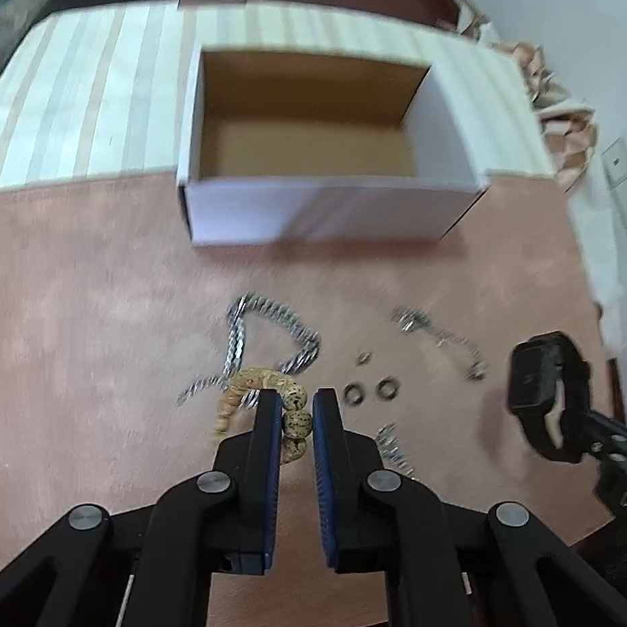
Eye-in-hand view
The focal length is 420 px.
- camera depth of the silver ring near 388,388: 25.2 cm
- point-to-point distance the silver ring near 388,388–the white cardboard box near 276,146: 19.3 cm
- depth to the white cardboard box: 30.2 cm
